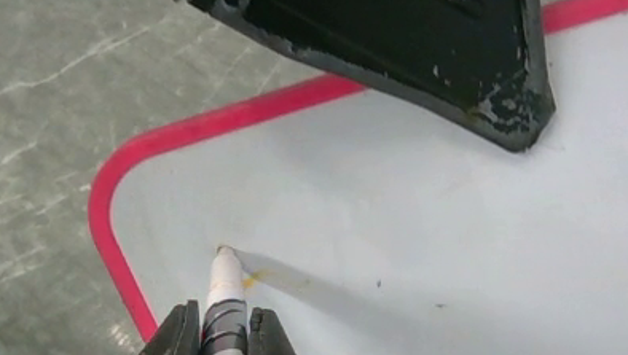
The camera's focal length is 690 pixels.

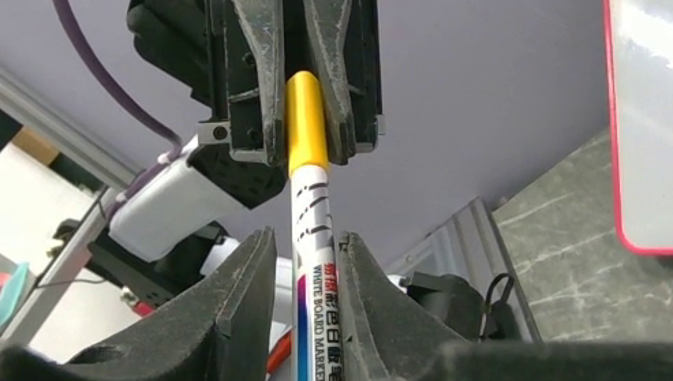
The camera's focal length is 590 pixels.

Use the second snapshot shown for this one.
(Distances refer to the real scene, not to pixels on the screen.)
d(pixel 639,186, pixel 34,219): 352.7 cm
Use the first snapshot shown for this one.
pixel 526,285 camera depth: 18.5 cm
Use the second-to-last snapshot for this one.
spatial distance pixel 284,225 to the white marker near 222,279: 3.0 cm
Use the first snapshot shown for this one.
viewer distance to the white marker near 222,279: 16.1 cm
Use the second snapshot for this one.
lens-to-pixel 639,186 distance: 53.1 cm
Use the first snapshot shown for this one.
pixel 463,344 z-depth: 19.2 cm
